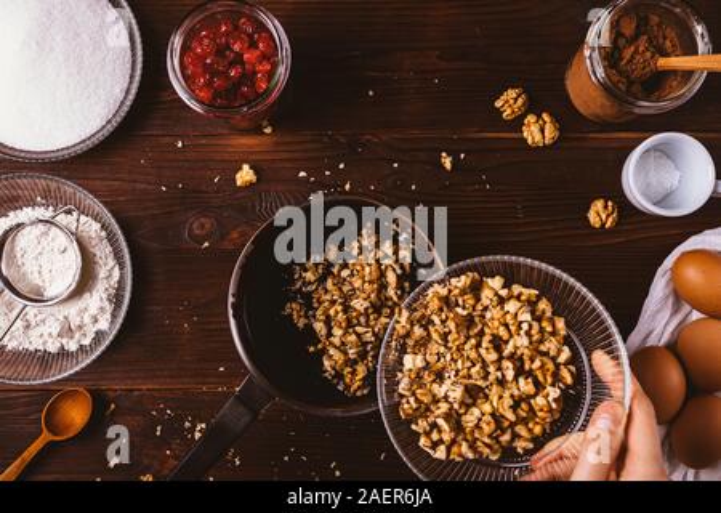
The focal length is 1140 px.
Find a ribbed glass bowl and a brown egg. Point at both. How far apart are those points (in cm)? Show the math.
Ribbed glass bowl: at (577, 398), depth: about 85.8 cm
Brown egg: at (660, 380), depth: about 84.0 cm
Difference in the image plane: about 6.0 cm
Depth difference = 85.8 - 84.0 = 1.8 cm
Straight-line distance = sqrt(difference in the image plane^2 + depth difference^2) = sqrt(6.0^2 + 1.8^2) = 6.3 cm
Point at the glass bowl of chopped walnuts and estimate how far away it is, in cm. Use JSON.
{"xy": [497, 369], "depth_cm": 82.7}
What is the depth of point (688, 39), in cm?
85.7
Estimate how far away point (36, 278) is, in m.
0.87
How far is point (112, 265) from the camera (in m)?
0.88
